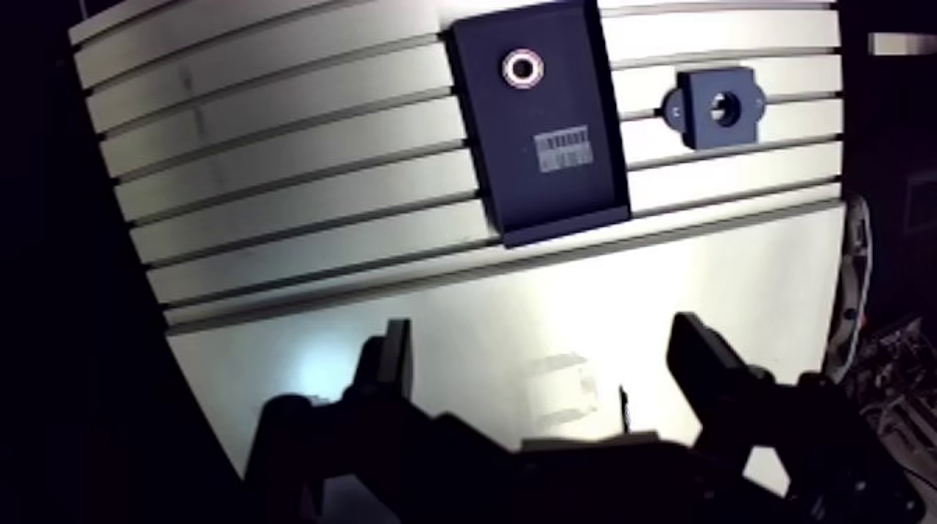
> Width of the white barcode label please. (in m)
0.036
